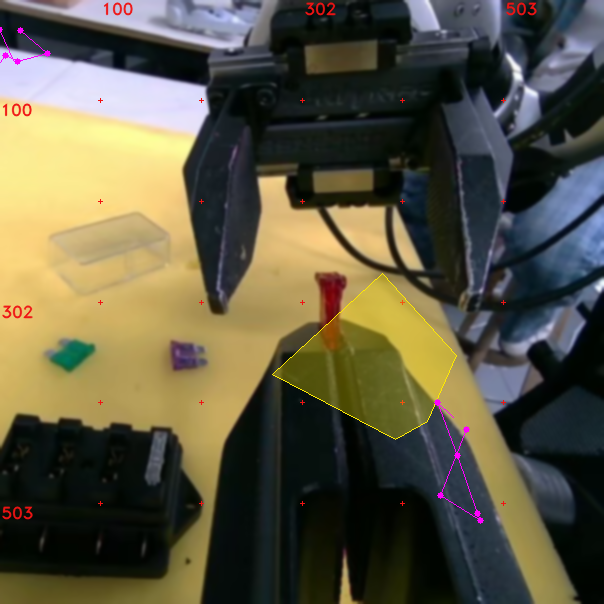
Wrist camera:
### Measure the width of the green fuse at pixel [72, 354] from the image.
0.7 inches wide.

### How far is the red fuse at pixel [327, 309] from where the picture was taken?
Roughly 3.5 inches.

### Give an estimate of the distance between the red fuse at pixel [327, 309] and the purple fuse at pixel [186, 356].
Approximately 6.8 inches.

